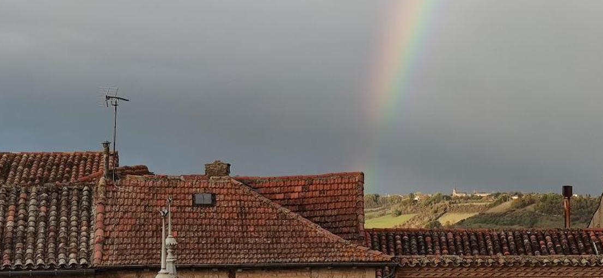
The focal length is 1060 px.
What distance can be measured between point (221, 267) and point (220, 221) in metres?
1.37

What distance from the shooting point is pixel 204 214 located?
23.1 meters

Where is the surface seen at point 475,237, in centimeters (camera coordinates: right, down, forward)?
(410, 233, 2475)

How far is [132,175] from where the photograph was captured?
944 inches

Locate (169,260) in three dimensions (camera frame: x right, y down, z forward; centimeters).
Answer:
(-131, 122, 1079)

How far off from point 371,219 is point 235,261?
41.9m

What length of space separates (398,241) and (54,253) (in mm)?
7647

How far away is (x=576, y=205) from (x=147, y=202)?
3613cm

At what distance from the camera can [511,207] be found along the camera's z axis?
5555 cm

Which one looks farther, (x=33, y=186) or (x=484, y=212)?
(x=484, y=212)

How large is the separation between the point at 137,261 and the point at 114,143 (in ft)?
34.9

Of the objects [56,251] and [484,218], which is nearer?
[56,251]

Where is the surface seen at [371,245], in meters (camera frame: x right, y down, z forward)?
(1.60, 2.41, 24.02)

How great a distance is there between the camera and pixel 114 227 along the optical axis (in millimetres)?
22443

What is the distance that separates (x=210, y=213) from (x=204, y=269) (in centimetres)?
162

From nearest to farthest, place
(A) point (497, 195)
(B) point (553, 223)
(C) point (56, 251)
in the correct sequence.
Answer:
(C) point (56, 251), (B) point (553, 223), (A) point (497, 195)

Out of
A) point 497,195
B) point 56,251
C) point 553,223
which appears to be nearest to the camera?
point 56,251

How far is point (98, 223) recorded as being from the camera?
22.4 meters

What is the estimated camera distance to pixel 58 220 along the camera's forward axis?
2287 cm

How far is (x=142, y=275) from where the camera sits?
21.8 m

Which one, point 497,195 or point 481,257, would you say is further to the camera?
point 497,195

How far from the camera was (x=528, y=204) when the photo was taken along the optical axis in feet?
181

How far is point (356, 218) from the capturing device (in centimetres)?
2349
